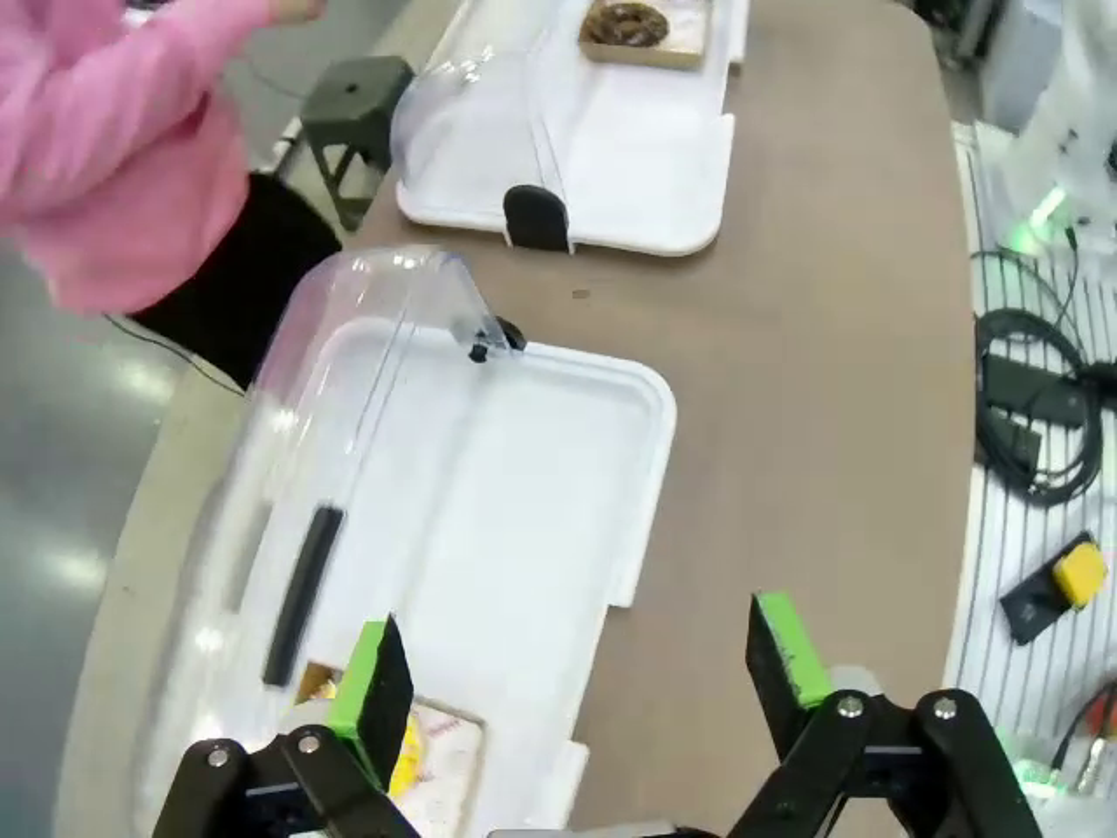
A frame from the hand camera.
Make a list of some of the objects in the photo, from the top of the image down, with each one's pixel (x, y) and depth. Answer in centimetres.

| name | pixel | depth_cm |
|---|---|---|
| small cardboard box | [685, 46] | 61.8 |
| green plastic stool | [353, 103] | 138.6 |
| white tray with clear lid | [637, 157] | 57.0 |
| coiled black cable | [1042, 487] | 54.0 |
| white tray with clear lid | [498, 501] | 47.3 |
| yellow and black switch | [1070, 580] | 48.2 |
| yellow round object | [407, 772] | 39.1 |
| small cardboard box | [435, 781] | 39.9 |

